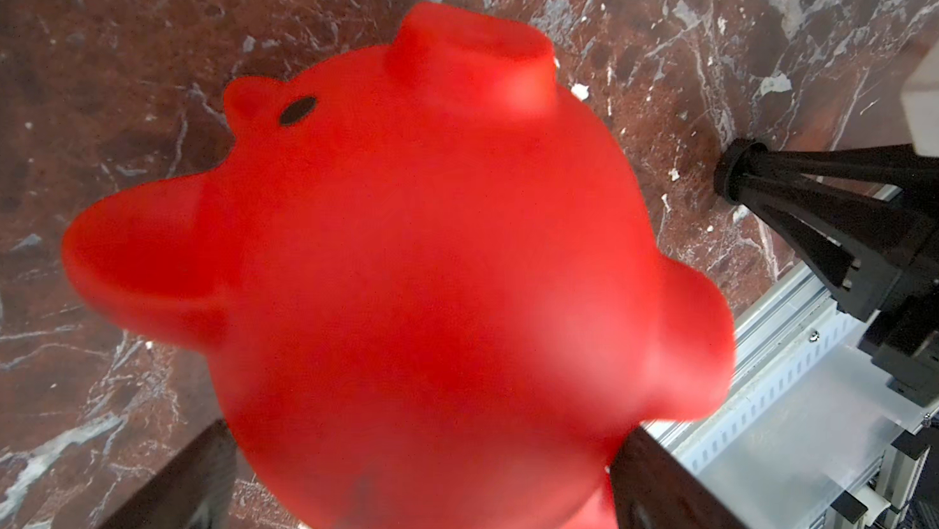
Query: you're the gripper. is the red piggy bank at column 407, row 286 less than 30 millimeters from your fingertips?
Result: no
